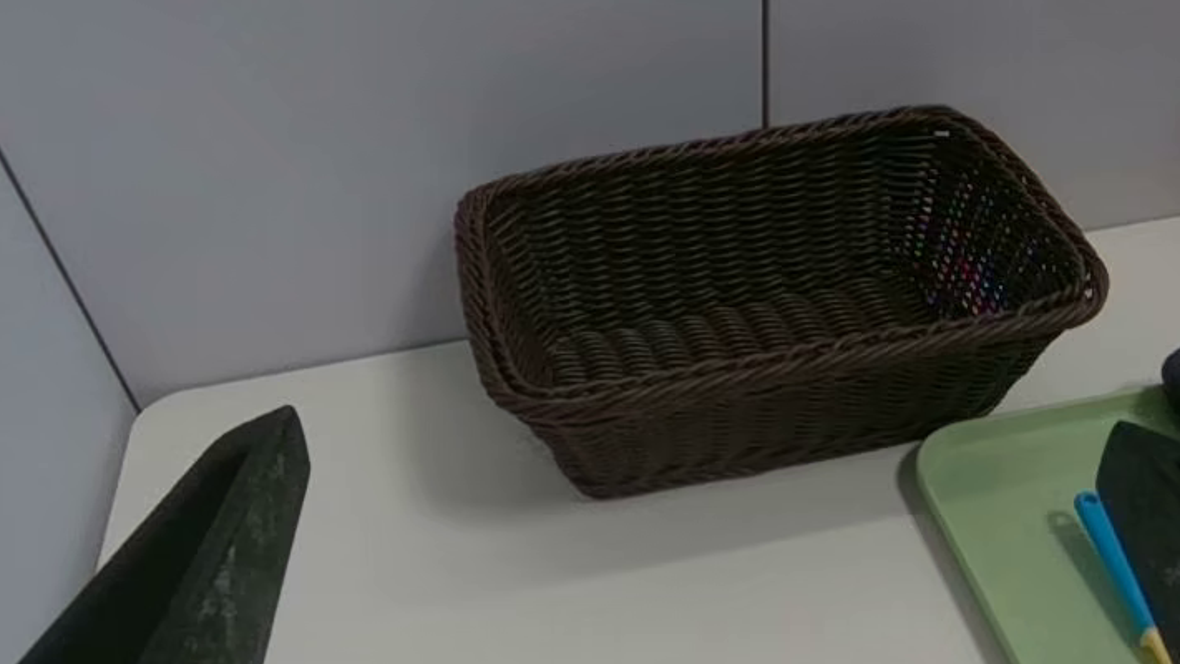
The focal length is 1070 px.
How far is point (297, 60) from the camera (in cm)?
53.5
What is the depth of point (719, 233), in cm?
62.6
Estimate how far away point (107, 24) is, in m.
0.51
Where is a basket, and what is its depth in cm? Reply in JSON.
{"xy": [759, 297], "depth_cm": 65.3}
